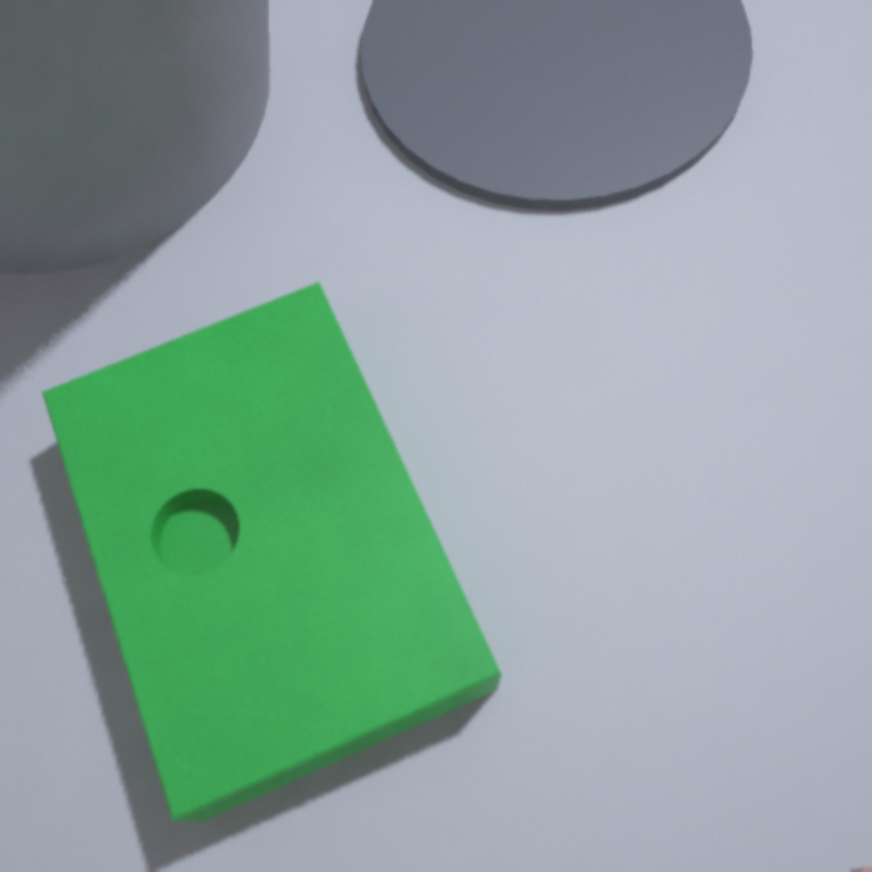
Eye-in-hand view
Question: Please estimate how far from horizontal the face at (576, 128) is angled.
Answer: ~0°

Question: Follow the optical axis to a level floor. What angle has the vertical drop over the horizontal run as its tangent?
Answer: ~67°

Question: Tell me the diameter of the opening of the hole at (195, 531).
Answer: ~0.016 metres

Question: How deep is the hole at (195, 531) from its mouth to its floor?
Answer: ~0.006 metres

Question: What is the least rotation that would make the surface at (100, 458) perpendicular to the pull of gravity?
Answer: ~0°

